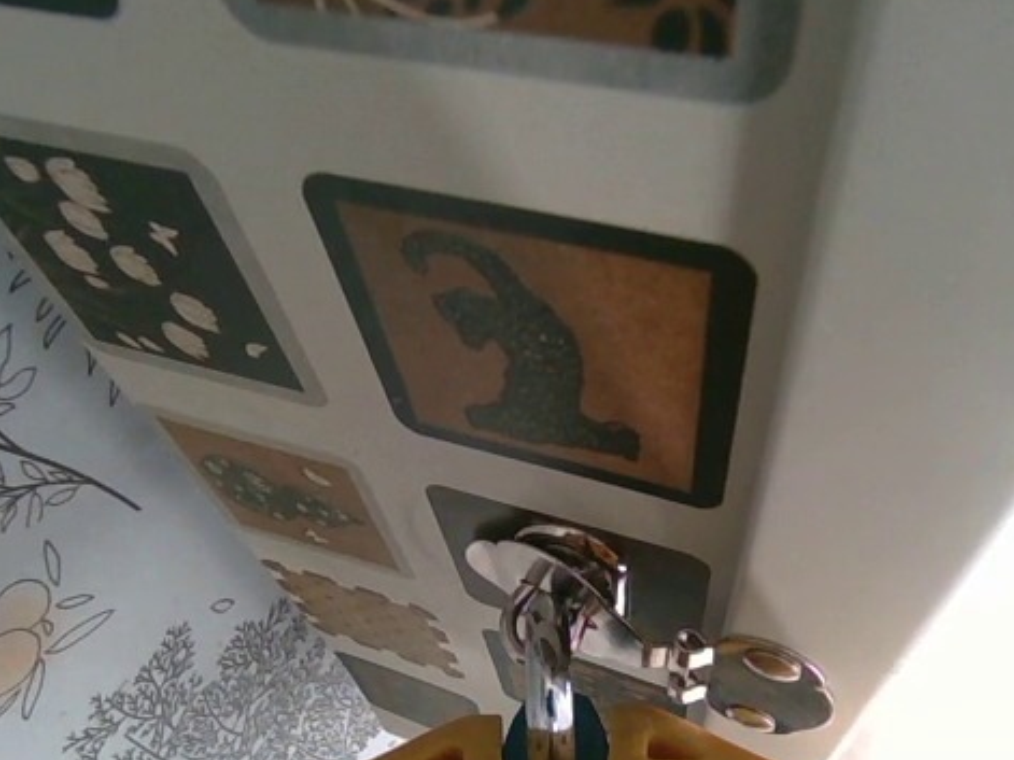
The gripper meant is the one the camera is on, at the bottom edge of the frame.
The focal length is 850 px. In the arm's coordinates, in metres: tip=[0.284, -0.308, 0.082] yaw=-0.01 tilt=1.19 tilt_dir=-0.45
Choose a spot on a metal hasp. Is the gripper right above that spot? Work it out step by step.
Metal hasp: pixel (565, 582)
Spot straight below the gripper: (82, 552)
Gap right in the image ≈ 0.009 m
Gap up in the image ≈ 0.022 m (as if seen from straight overhead; perspective puts the point's pixel below the landing spot)
Image right, in the arm's axes = (cos(yaw), sin(yaw)) = (cos(-0.01), sin(-0.01)) = (1.000, -0.010)
Image up, in the arm's axes = (-sin(yaw), cos(yaw)) = (0.010, 1.000)
Move = gap right · image right + gap up · image up = 0.009 · (1.000, -0.010) + 0.022 · (0.010, 1.000) = (0.009, 0.022) m
Goal = tip + move = (0.284, -0.308) + (0.009, 0.022) = (0.293, -0.286) m
Length of the move = √(0.009² + 0.022²) = 0.024 m
Lined up (within 0.02 m)? 0.024 ≥ 0.02, so no
